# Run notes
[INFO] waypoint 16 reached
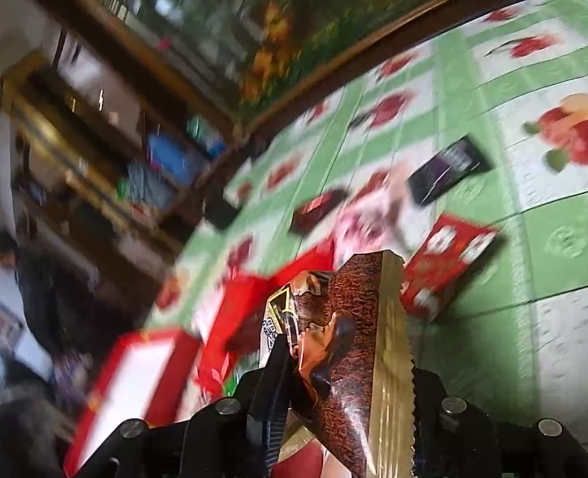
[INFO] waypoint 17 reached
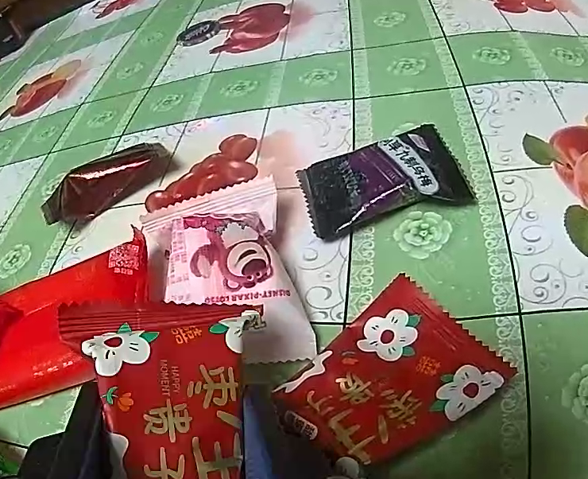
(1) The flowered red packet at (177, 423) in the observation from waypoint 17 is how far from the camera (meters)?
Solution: 0.1 meters
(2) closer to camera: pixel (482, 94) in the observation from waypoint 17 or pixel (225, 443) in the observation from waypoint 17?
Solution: Pixel (225, 443) in the observation from waypoint 17
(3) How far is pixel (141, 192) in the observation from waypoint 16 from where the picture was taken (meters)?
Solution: 1.9 meters
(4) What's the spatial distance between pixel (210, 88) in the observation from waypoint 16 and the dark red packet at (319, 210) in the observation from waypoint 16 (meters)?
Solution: 1.5 meters
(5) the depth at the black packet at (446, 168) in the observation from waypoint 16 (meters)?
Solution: 0.2 meters
